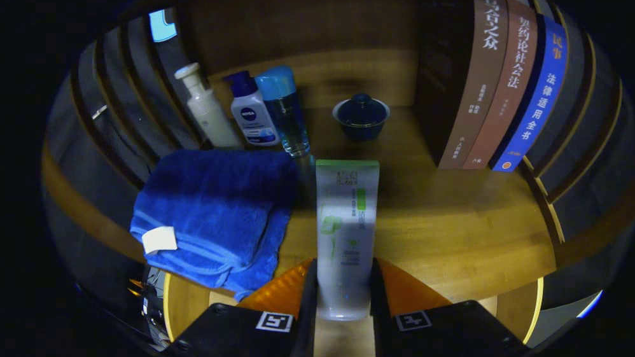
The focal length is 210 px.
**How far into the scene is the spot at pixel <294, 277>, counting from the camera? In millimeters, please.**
110 mm

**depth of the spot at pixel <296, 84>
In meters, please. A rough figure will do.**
0.35 m

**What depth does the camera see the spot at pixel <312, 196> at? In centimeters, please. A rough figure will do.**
25 cm

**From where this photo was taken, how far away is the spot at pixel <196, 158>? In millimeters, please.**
229 mm

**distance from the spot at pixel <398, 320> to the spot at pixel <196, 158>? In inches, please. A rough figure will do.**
10 in

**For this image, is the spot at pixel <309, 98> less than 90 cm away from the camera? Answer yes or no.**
yes

